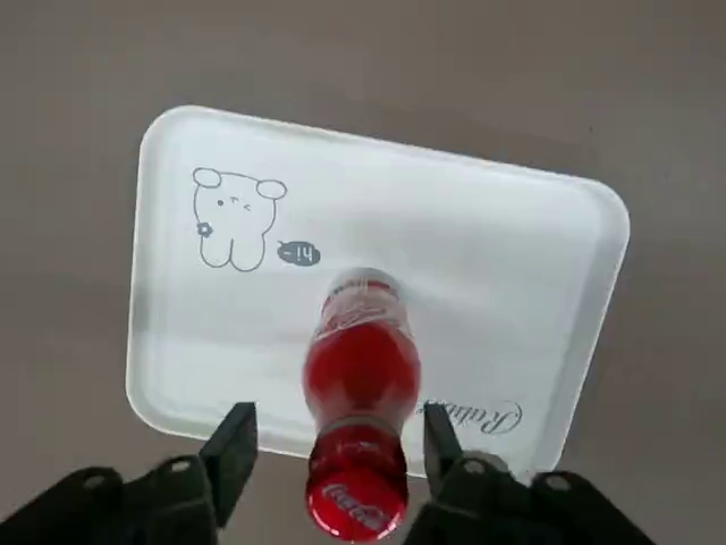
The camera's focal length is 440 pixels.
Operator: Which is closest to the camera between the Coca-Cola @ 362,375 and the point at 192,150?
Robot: the Coca-Cola @ 362,375
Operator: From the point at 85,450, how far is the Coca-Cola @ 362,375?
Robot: roughly 28.0 cm
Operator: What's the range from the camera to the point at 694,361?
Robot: roughly 30.3 cm
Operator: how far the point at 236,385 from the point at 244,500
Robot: roughly 9.6 cm
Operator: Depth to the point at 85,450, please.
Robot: roughly 32.6 cm
